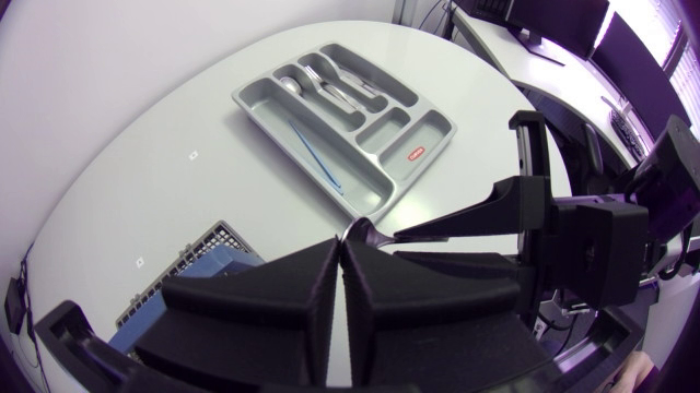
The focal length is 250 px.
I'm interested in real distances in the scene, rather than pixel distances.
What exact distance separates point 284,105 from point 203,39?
339mm

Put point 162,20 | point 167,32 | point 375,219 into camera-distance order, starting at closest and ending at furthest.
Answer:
point 375,219, point 162,20, point 167,32

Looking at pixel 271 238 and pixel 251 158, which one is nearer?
pixel 271 238

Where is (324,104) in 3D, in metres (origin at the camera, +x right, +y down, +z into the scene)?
(-0.032, -0.150, 0.487)

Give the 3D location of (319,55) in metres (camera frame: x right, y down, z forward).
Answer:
(-0.044, -0.273, 0.501)

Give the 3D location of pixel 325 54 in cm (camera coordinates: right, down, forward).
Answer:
(-3.4, -29.4, 53.5)

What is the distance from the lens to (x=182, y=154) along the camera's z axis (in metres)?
0.428

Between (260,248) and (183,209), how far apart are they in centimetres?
16.6

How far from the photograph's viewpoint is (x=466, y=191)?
410 millimetres

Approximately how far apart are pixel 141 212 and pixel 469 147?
66.9cm

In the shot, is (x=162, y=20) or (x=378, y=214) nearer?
(x=378, y=214)

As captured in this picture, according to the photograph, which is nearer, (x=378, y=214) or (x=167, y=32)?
(x=378, y=214)

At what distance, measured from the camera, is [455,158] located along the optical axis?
0.445m

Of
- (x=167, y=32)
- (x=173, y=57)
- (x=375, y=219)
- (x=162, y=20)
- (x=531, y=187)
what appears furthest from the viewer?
(x=173, y=57)

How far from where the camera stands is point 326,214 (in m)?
0.382

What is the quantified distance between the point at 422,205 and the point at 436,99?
0.279 meters

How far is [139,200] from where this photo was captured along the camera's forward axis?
373 millimetres

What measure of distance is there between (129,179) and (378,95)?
1.832ft

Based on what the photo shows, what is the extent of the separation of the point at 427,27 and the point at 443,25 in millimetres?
118

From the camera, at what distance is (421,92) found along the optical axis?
0.537 metres

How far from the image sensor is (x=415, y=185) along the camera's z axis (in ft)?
1.356

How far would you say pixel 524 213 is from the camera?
0.104 meters

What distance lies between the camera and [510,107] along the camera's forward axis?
54.3cm
